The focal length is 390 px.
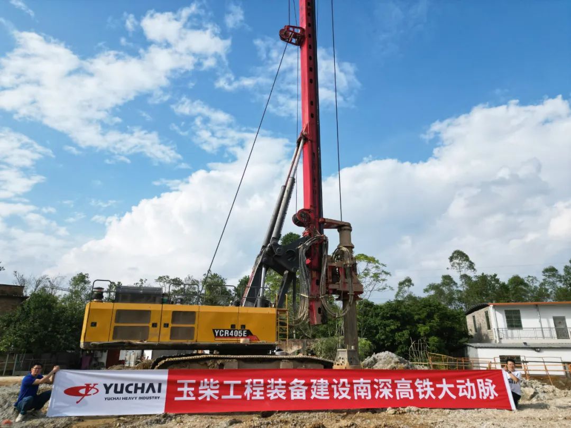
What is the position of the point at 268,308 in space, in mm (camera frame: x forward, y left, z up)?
(12438, 542, -2976)

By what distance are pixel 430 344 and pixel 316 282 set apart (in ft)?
73.2

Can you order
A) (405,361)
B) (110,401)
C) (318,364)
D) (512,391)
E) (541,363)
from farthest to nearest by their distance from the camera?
(541,363)
(405,361)
(318,364)
(512,391)
(110,401)

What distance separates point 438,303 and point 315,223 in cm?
2560

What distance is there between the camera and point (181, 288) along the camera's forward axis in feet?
42.5

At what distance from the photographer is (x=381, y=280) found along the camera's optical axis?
3888cm

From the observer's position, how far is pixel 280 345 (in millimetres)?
12766

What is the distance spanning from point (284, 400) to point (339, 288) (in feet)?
18.9

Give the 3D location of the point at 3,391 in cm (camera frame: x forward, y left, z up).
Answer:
(1129, 807, -508)

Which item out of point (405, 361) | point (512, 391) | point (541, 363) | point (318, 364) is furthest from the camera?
point (541, 363)

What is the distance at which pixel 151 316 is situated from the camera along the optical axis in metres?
11.4

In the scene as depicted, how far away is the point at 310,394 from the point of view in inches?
340

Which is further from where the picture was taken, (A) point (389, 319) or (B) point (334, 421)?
(A) point (389, 319)

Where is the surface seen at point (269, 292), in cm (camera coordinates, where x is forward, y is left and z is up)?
(1360, 56, -273)

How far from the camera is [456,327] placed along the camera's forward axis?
34.2 m

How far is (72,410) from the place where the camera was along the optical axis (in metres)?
7.64

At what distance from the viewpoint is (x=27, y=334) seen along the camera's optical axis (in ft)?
92.7

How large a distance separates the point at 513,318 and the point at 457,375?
27.7m

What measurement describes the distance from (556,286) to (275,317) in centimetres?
7413

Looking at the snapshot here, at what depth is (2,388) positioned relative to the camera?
41.3ft

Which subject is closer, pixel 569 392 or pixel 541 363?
pixel 569 392

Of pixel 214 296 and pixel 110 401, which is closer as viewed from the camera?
pixel 110 401

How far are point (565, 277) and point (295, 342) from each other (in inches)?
2793
